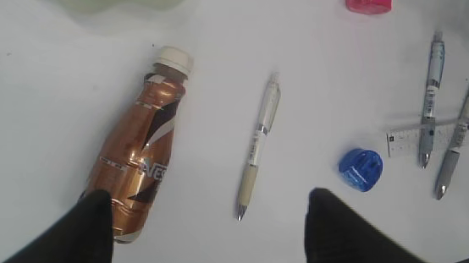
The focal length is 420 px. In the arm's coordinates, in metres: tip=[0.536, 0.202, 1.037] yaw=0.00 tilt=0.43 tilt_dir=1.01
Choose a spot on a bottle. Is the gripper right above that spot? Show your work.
Bottle: at (130, 166)
Where the gripper would land: (140, 148)
Gap right in the picture ≈ -0.008 m
Gap up in the picture ≈ -0.014 m
Picture right, in the arm's axes = (cos(yaw), sin(yaw)) = (cos(0.00), sin(0.00)) = (1.000, 0.000)
Picture up, in the arm's axes = (-sin(yaw), cos(yaw)) = (0.000, 1.000)
Move = gap right · picture right + gap up · picture up = -0.008 · (1.000, 0.000) + (-0.014) · (0.000, 1.000) = (-0.008, -0.014) m
New position = tip + move = (0.536, 0.202) + (-0.008, -0.014) = (0.528, 0.188) m
Distance to move = √((-0.008)² + (-0.014)²) = 0.016 m
Lined up (within 0.02 m)? 0.016 < 0.02, so yes
